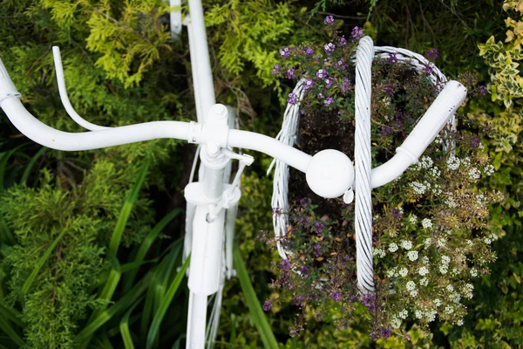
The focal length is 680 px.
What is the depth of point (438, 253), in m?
0.888
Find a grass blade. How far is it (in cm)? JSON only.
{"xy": [127, 209], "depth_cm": 108.7}
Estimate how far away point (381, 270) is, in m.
0.911
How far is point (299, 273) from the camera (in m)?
0.922
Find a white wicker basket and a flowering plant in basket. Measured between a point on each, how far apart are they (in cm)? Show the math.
White wicker basket: at (360, 152), depth ≈ 70.8 cm
Flowering plant in basket: at (401, 208), depth ≈ 88.7 cm
Gap across the image ≈ 10.3 cm
Depth gap = 88.7 − 70.8 = 17.9 cm
Straight-line distance = √(gap across the image² + depth gap²) = √(10.3² + 17.9²) = 20.7 cm
